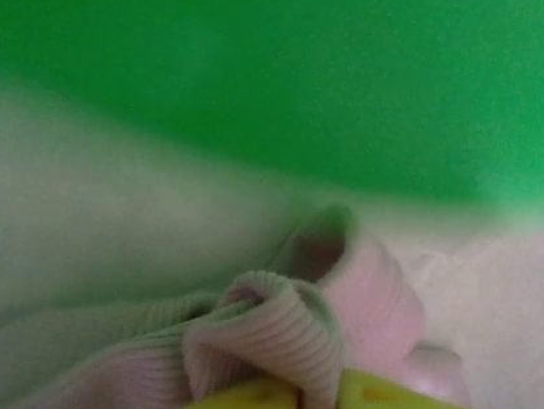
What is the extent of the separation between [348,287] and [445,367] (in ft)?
0.31

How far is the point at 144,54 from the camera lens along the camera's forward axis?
110 mm

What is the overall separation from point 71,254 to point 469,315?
157 millimetres

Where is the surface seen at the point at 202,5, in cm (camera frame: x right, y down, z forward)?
(-1.5, -4.4, 11.4)

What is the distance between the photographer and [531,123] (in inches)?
7.66

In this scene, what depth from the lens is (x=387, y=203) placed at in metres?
0.16

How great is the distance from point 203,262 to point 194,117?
0.119ft

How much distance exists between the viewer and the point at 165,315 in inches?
4.67

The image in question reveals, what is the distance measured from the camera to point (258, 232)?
13.7cm

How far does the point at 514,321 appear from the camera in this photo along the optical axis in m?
0.23

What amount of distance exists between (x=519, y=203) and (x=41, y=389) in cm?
18.1

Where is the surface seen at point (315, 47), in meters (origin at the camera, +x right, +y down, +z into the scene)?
(0.011, -0.041, 0.132)

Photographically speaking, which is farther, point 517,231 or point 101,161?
point 517,231

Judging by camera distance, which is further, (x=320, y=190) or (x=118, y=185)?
(x=320, y=190)

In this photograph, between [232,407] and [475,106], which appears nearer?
[232,407]

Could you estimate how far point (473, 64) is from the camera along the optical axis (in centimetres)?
16.7

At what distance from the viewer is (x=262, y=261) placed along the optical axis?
140 millimetres

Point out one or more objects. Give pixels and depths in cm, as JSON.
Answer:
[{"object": "green basket", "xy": [362, 11], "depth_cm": 13.6}]
